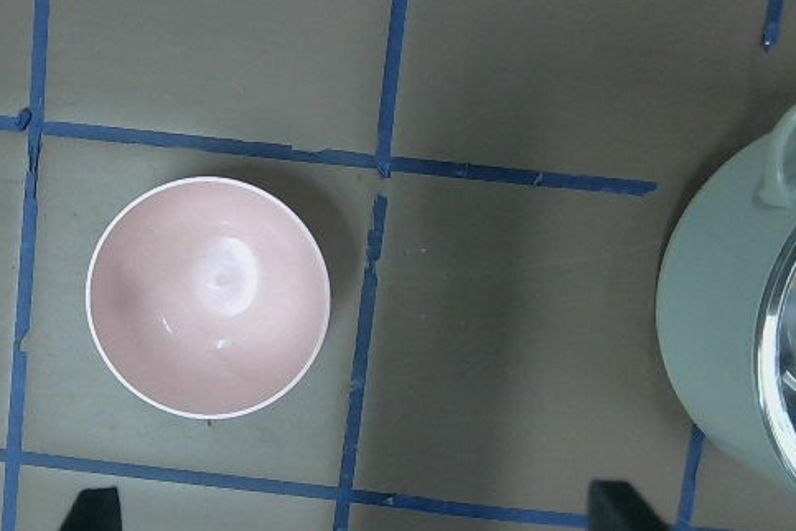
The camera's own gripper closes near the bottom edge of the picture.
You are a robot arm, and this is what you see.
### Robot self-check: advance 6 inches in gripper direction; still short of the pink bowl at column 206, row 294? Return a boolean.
true

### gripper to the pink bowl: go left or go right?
left

